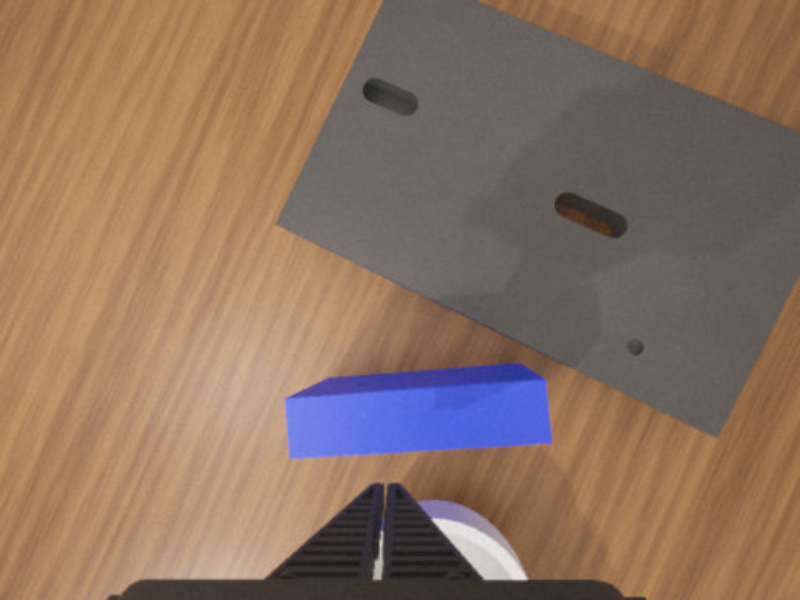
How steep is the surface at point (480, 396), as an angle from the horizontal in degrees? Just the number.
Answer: 0
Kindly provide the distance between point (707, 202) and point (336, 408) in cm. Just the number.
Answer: 18
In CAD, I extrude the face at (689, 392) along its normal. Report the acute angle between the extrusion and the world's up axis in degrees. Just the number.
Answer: 0
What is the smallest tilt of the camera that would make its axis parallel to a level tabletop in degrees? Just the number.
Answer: 83
